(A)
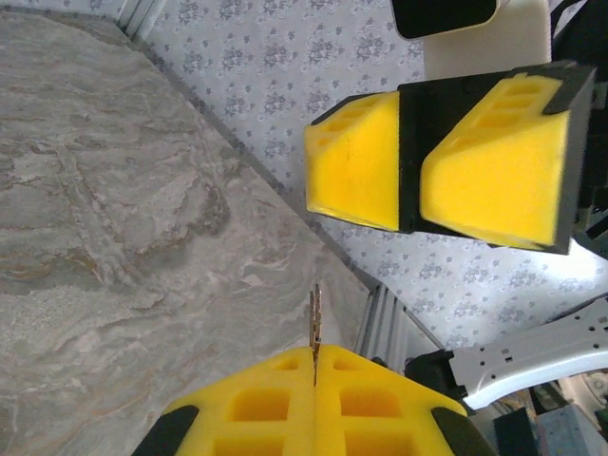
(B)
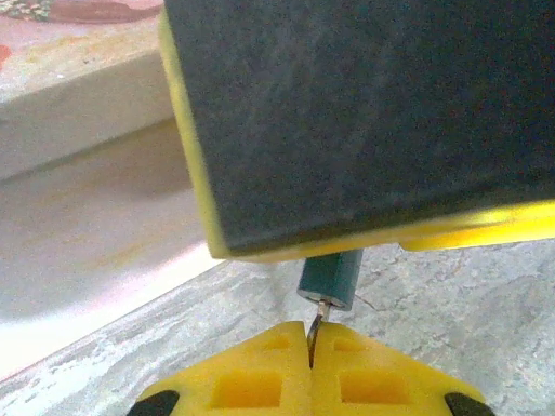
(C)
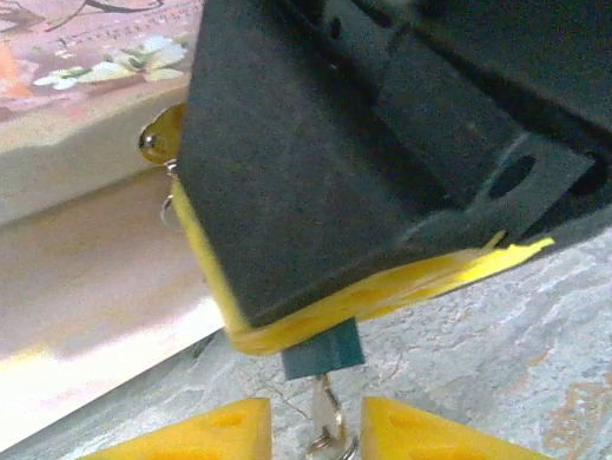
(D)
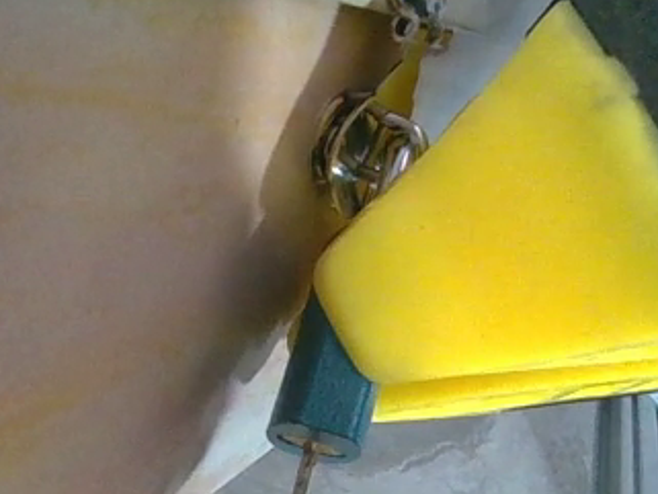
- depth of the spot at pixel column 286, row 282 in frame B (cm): 14
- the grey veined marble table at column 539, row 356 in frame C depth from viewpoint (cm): 16
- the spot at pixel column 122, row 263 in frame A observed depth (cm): 41
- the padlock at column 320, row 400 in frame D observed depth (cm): 8
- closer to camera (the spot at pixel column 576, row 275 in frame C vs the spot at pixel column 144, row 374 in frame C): spot at pixel column 144, row 374 in frame C
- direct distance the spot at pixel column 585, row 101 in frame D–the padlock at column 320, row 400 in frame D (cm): 4
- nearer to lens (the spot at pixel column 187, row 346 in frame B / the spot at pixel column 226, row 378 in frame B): spot at pixel column 226, row 378 in frame B
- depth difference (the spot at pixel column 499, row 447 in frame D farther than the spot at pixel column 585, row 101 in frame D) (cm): 35
